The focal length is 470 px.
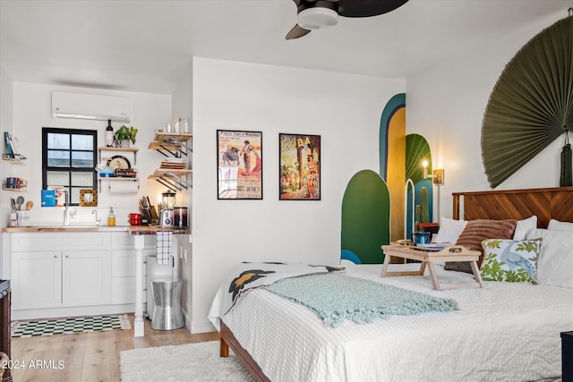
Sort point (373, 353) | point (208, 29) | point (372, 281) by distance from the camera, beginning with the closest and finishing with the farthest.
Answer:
1. point (373, 353)
2. point (372, 281)
3. point (208, 29)

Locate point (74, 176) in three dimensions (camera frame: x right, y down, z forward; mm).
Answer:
(-2587, -175, 5781)

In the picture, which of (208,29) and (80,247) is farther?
(80,247)

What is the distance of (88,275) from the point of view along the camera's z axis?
5199mm

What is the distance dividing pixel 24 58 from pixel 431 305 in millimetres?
4356

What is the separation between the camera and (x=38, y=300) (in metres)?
4.98

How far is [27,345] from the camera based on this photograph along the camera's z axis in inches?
159

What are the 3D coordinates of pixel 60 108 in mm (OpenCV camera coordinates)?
(-2605, -949, 5453)

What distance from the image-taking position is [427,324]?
2.05 meters

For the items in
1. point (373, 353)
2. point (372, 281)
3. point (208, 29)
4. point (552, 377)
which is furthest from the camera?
point (208, 29)

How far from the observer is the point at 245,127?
15.4 ft

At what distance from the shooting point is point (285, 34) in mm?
3934

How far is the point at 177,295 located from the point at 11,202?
225 centimetres

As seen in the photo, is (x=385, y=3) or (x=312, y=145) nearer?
(x=385, y=3)

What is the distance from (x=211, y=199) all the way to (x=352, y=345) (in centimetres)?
293

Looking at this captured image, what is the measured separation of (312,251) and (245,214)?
2.67 ft

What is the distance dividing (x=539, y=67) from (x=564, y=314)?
2158mm

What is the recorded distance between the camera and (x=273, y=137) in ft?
15.7

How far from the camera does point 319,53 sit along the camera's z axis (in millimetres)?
4387

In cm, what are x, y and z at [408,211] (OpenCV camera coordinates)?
(135, 23, 523)

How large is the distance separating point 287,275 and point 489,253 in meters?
1.37

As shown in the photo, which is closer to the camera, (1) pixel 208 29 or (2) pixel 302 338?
(2) pixel 302 338

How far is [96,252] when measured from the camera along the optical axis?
524cm
